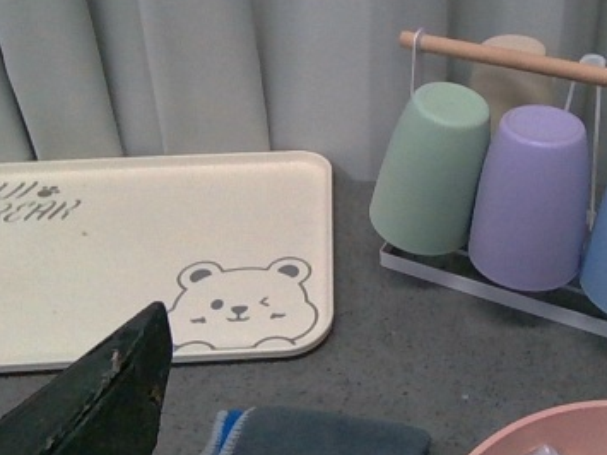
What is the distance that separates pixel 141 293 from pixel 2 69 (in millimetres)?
261

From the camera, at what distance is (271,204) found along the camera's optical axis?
63.6 cm

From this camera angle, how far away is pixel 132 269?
1.883 ft

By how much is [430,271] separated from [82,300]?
0.873 feet

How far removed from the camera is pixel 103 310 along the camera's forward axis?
1.754ft

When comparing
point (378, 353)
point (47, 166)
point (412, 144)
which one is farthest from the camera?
point (47, 166)

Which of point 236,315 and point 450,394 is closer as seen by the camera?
point 450,394

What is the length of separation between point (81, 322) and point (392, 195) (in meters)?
0.25

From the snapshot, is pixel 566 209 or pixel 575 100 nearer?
pixel 566 209

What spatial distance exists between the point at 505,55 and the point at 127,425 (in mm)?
459

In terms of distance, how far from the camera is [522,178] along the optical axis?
40.1 cm

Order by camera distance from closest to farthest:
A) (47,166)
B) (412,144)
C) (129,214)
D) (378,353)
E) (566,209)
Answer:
(566,209), (412,144), (378,353), (129,214), (47,166)

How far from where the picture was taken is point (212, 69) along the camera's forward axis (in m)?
0.61

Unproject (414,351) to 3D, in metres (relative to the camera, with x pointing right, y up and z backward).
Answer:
(0.078, -0.085, -0.474)

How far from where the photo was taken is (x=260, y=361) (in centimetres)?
48.1

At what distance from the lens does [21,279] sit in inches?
22.60

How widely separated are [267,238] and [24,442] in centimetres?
51.4

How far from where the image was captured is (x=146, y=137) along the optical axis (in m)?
0.68

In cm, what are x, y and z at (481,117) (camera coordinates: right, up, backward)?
(11.4, 7.0, -42.2)

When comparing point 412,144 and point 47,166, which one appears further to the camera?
point 47,166

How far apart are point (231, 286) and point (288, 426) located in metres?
0.15

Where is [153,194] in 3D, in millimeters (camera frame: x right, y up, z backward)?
(-141, 33, -666)

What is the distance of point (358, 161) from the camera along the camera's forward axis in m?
0.66
